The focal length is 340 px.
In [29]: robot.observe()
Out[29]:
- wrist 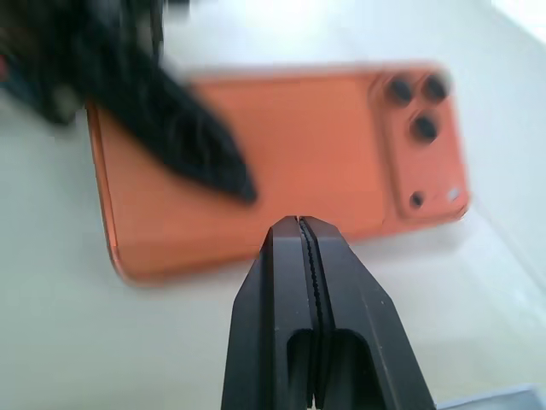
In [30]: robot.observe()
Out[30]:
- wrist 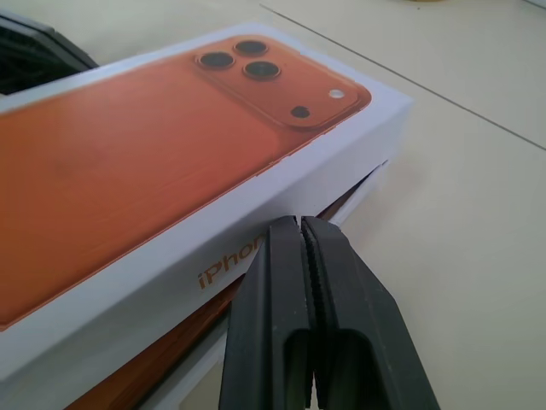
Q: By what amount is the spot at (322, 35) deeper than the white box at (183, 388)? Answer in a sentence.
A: Measured from the camera, the spot at (322, 35) sits behind the white box at (183, 388) by 6.4 inches.
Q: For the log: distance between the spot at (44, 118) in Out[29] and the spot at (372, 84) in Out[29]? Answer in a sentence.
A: Taking depth into account, the spot at (44, 118) in Out[29] and the spot at (372, 84) in Out[29] are 5.4 inches apart.
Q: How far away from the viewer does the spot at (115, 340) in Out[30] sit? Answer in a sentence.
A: Looking through the camera, the spot at (115, 340) in Out[30] is about 3.0 inches away.
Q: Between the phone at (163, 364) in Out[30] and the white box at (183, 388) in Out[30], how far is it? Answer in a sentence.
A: The vector from the white box at (183, 388) in Out[30] to the phone at (163, 364) in Out[30] has a length of 0.5 inches.
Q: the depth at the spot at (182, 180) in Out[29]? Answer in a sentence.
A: The distance from the camera to the spot at (182, 180) in Out[29] is 4.9 inches.
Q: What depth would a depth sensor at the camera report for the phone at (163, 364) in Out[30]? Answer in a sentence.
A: Along the camera's viewing axis, the phone at (163, 364) in Out[30] is 3.5 inches out.
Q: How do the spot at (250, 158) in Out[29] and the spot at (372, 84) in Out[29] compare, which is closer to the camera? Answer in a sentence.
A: Of the two, the spot at (250, 158) in Out[29] and the spot at (372, 84) in Out[29], the one nearest the camera is the spot at (250, 158) in Out[29].
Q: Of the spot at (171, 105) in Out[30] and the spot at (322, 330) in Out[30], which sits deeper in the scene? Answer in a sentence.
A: Out of the spot at (171, 105) in Out[30] and the spot at (322, 330) in Out[30], the one further from the camera is the spot at (171, 105) in Out[30].
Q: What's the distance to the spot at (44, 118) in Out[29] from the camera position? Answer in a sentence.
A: The spot at (44, 118) in Out[29] appears at a camera distance of 4.5 inches.
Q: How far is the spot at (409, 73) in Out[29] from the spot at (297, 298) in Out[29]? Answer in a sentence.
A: Measured in 3D, the distance from the spot at (409, 73) in Out[29] to the spot at (297, 298) in Out[29] is 5.6 inches.
